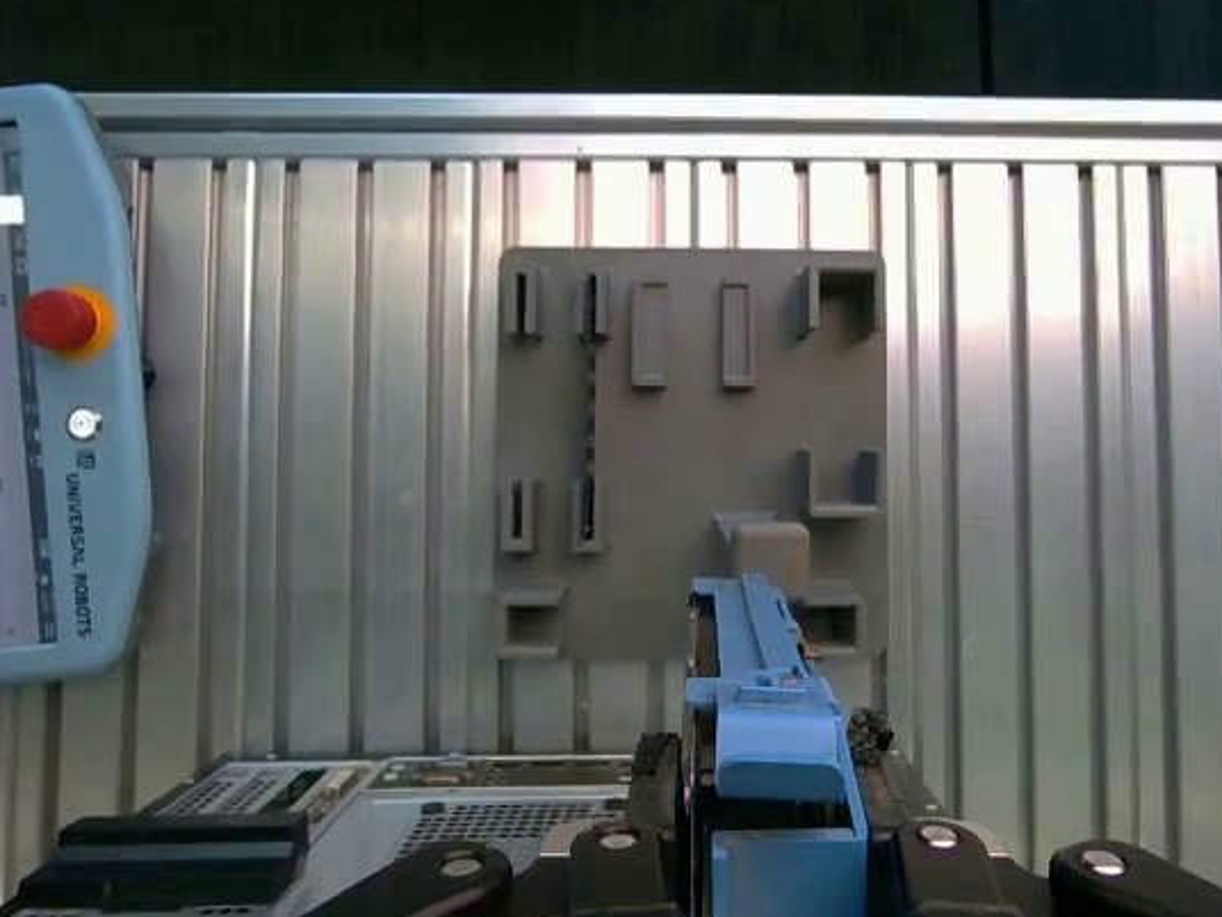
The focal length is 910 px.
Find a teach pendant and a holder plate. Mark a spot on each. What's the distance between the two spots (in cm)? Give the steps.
Teach pendant: pixel (42, 384), depth ~ 43.6 cm
Holder plate: pixel (682, 455), depth ~ 47.3 cm
Offset in the image plane ~ 31.5 cm
Depth offset = 47.3 - 43.6 = 3.7 cm
Distance = sqrt(offset in the image plane**2 + depth offset**2) = sqrt(31.5**2 + 3.7**2) = 31.7 cm
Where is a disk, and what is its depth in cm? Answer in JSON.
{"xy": [771, 742], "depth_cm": 12.7}
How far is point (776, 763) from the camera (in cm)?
12.4
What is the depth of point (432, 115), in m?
0.488
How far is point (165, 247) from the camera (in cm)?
48.1
